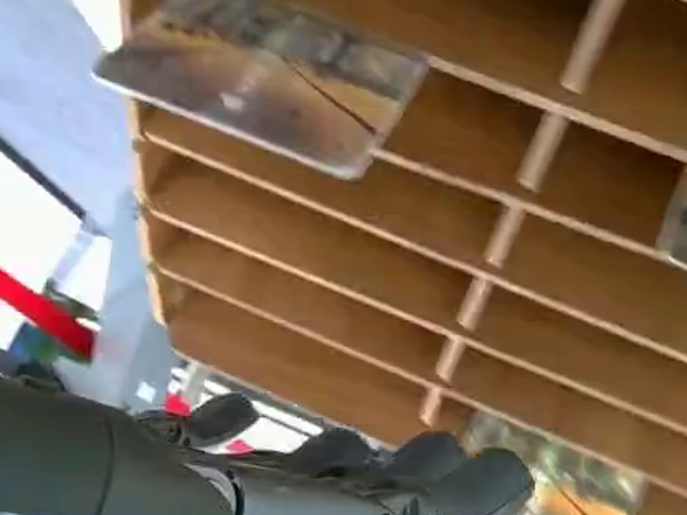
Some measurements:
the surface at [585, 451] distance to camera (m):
0.21
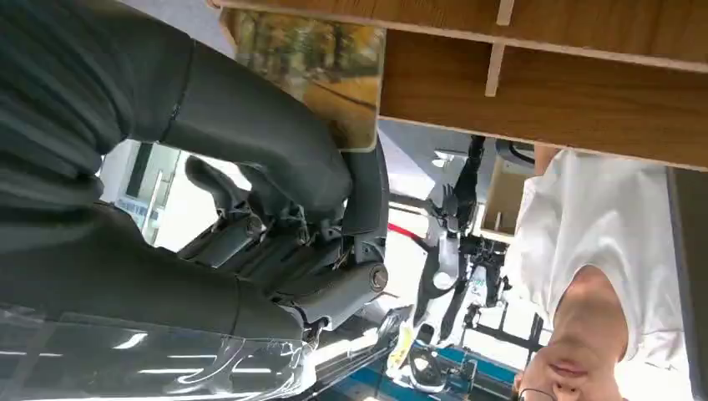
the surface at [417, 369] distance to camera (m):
2.06
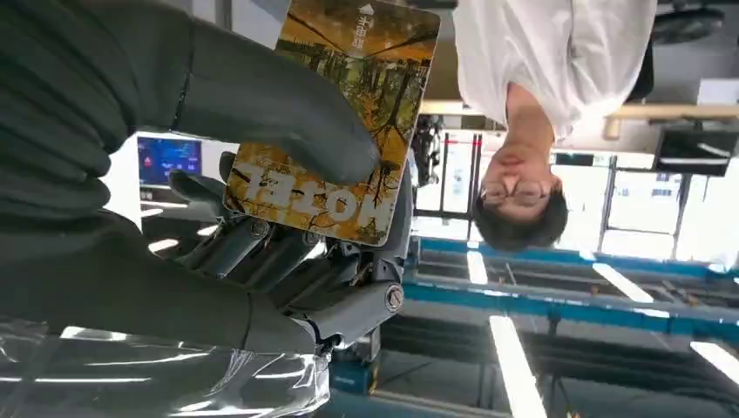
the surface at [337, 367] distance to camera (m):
2.24
